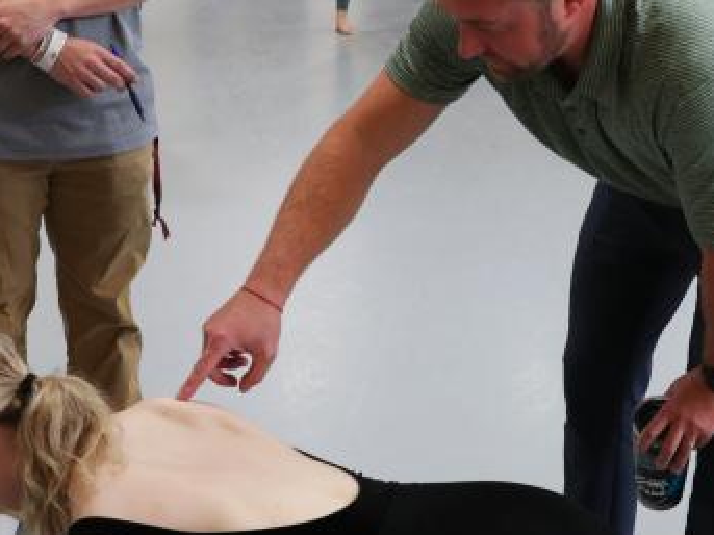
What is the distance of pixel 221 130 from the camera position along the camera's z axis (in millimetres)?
5634

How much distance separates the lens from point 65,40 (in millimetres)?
2255

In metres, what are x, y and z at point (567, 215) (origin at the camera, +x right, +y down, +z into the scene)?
(0.66, -0.16, 4.51)

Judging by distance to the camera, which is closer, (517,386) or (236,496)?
(236,496)

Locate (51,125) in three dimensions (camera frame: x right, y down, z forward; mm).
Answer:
(-486, -227, 2341)

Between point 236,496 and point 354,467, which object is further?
point 354,467

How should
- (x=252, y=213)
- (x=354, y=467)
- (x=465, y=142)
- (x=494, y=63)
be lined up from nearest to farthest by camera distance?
(x=494, y=63), (x=354, y=467), (x=252, y=213), (x=465, y=142)

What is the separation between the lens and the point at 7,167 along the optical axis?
2.36 m

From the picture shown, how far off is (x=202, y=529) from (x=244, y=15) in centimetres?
719

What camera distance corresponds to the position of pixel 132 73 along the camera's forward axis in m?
2.38

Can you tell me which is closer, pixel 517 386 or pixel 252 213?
pixel 517 386

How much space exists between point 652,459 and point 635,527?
0.57 m

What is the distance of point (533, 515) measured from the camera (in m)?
1.65

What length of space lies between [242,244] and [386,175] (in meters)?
0.87

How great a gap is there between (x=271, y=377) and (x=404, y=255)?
3.03 feet

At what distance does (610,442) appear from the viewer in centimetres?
217

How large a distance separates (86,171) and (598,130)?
1028mm

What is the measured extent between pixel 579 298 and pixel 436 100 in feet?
1.33

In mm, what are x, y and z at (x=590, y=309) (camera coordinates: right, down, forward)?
(339, 60, 2088)

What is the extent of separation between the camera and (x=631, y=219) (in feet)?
6.56

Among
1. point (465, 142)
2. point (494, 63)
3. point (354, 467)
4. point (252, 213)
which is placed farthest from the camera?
point (465, 142)

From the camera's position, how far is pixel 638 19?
5.07 feet

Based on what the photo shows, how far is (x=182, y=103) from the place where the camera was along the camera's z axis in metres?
6.13
